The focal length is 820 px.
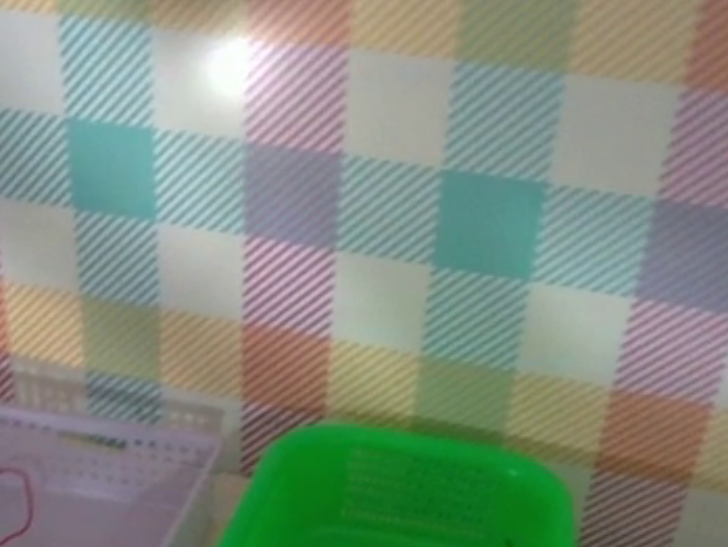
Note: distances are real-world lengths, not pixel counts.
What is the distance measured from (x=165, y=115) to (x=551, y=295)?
14.73 inches

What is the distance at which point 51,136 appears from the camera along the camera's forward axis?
774 millimetres

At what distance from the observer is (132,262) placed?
79.9 centimetres

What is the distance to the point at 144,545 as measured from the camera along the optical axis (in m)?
0.72

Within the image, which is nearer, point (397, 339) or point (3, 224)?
point (397, 339)

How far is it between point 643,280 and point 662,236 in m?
0.04

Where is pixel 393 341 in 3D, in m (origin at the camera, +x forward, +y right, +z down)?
(0.761, 0.027, 0.064)

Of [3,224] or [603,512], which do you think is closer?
[603,512]

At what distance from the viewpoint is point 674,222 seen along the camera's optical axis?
2.177 feet

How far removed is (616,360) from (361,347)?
231mm

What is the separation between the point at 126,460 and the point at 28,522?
0.10 metres

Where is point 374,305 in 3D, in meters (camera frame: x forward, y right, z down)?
(0.753, 0.010, 0.031)

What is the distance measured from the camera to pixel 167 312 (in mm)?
810

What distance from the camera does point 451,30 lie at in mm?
655

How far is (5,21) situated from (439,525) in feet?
1.96

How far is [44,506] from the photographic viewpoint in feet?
2.49

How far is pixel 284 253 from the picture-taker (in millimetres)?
757

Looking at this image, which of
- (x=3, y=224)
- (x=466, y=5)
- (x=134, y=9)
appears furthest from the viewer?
(x=3, y=224)

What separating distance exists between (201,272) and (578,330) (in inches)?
13.94

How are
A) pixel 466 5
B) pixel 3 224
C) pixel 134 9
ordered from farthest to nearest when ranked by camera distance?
pixel 3 224 > pixel 134 9 > pixel 466 5

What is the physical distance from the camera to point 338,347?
77.6 cm

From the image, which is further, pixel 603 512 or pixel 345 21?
pixel 603 512

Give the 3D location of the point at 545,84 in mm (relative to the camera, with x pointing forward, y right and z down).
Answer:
(652, 143, -147)
